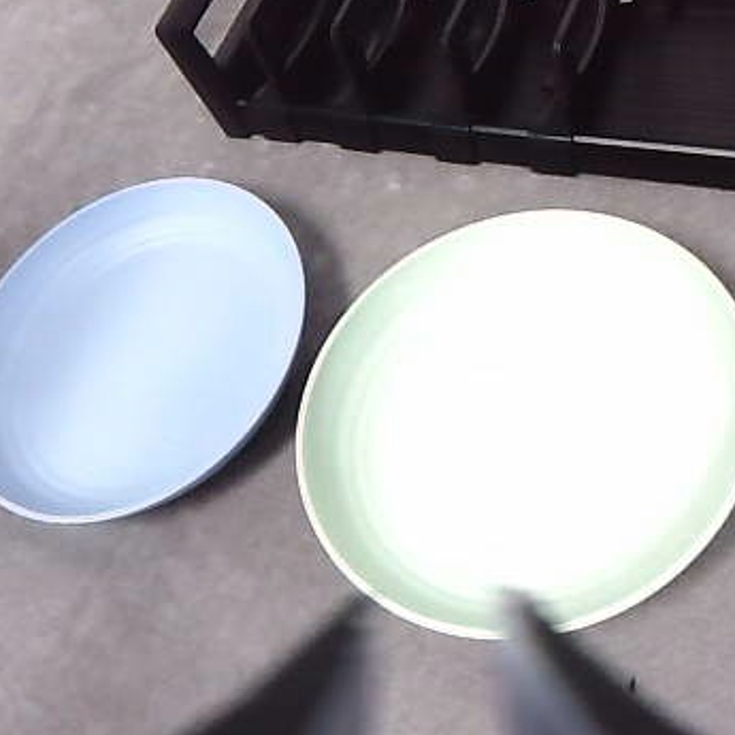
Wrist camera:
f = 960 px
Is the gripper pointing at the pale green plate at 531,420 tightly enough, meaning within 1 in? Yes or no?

no

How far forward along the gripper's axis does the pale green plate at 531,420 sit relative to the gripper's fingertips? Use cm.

28.4

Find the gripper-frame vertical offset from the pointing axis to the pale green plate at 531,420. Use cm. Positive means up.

-7.8

